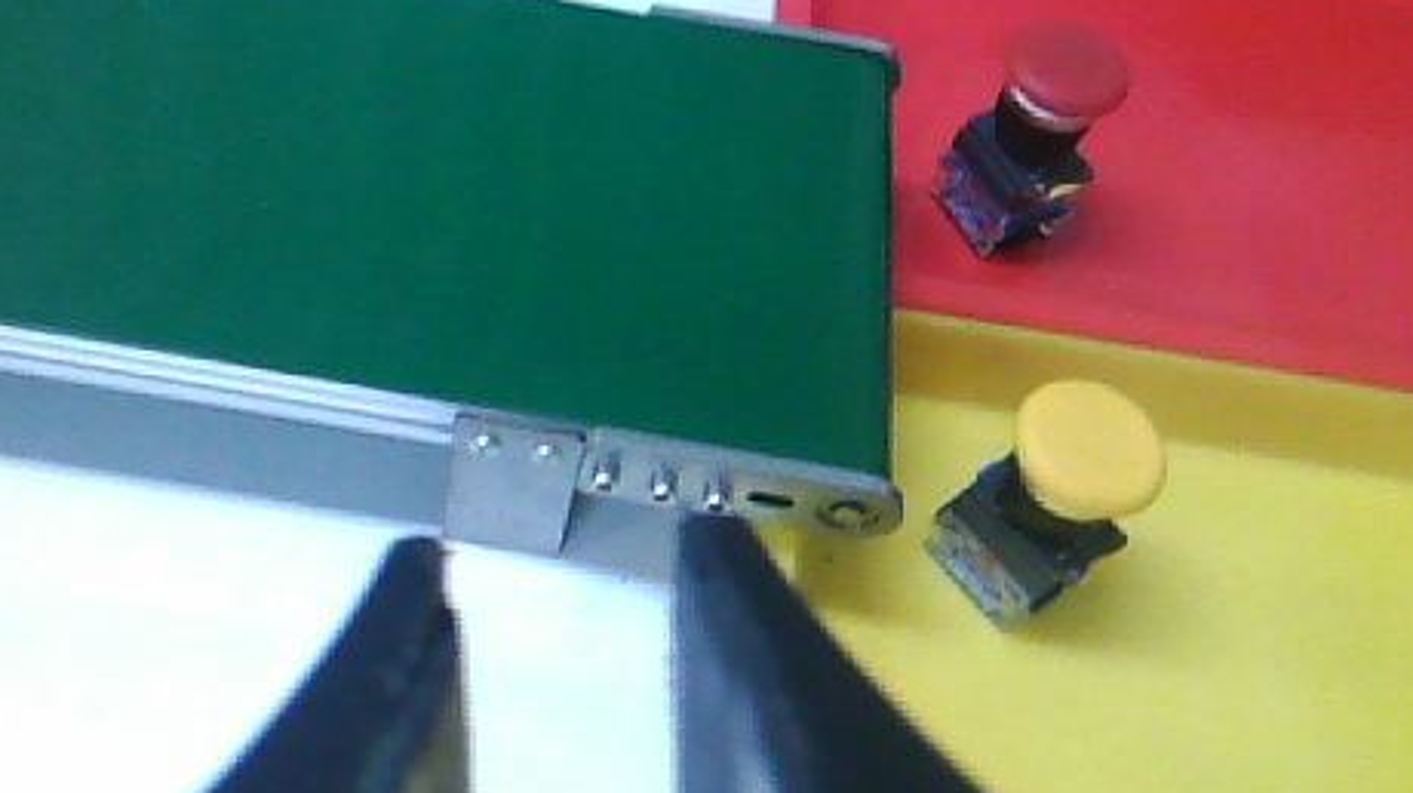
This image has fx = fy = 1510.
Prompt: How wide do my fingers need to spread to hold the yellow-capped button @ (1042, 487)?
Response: 4 centimetres

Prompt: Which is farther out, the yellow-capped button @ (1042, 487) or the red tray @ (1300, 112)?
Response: the red tray

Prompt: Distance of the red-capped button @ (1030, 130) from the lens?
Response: 46 centimetres

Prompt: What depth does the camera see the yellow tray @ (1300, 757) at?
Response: 41 centimetres

